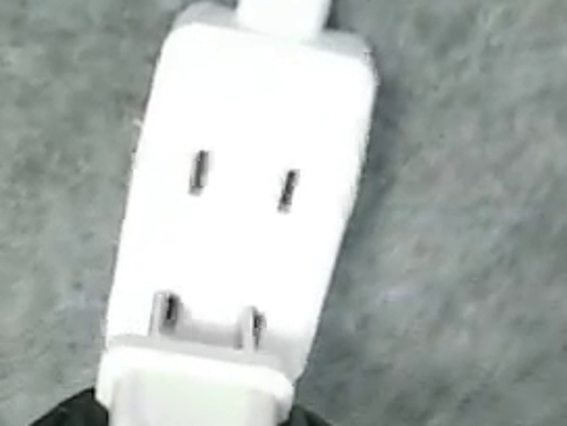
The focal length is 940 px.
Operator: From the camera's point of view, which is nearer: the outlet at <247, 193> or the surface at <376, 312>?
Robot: The outlet at <247, 193> is the nearer one.
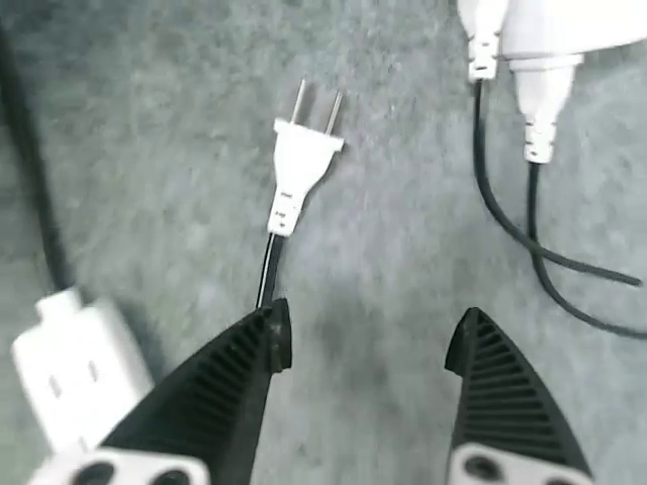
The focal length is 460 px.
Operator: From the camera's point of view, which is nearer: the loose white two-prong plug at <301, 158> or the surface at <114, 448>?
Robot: The surface at <114, 448> is the nearer one.
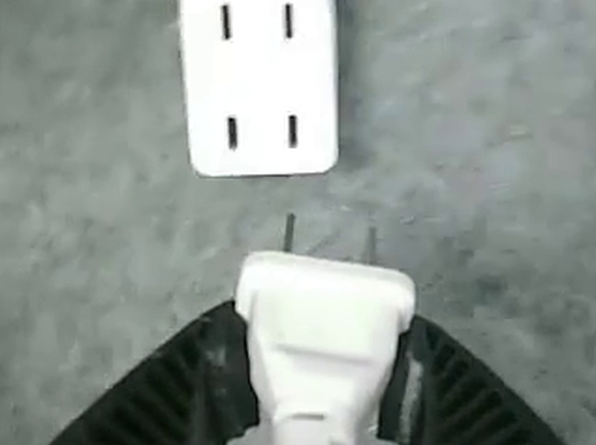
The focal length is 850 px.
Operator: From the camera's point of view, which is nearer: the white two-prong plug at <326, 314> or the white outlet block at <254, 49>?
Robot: The white two-prong plug is the nearer one.
